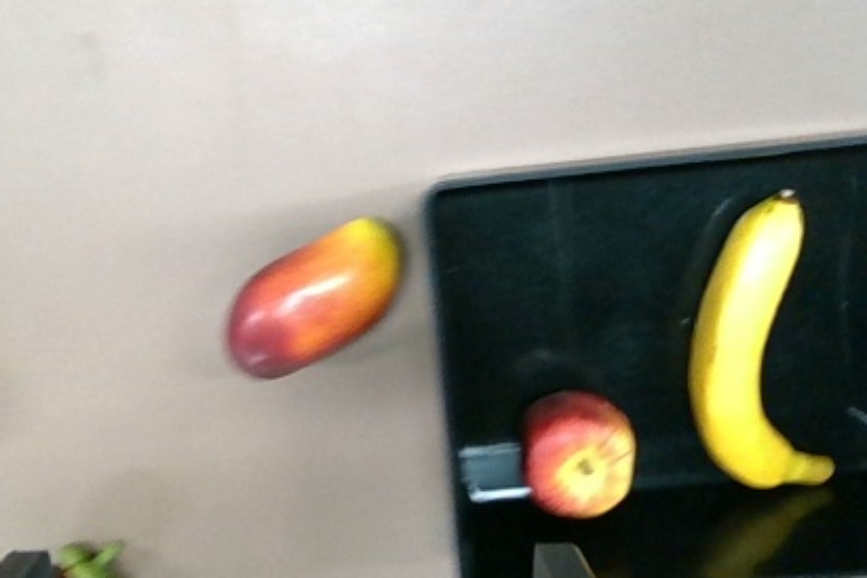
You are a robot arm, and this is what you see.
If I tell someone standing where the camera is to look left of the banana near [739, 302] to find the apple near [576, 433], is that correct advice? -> yes
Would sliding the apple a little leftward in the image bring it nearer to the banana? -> no
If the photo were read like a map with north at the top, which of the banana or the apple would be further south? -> the apple
